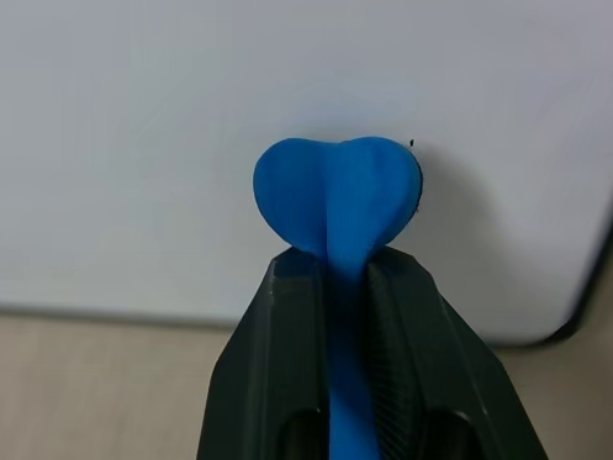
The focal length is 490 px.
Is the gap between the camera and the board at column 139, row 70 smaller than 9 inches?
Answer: yes
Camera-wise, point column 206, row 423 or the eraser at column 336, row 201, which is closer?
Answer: point column 206, row 423
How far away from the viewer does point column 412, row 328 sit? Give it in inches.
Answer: 2.8
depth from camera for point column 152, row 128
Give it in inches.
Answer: 4.3
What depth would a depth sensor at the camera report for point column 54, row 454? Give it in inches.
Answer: 6.3
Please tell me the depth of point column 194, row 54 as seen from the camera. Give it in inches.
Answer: 3.8
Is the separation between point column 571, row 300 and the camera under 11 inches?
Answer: yes
